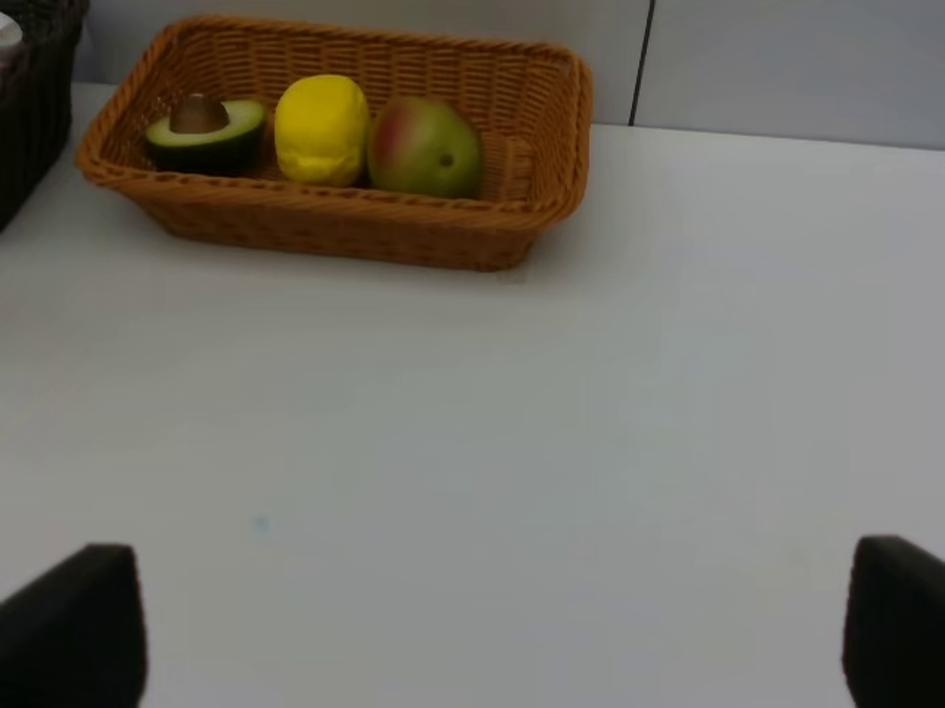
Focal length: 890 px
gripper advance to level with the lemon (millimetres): 430
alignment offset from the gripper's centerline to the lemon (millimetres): 88 left, 7 up
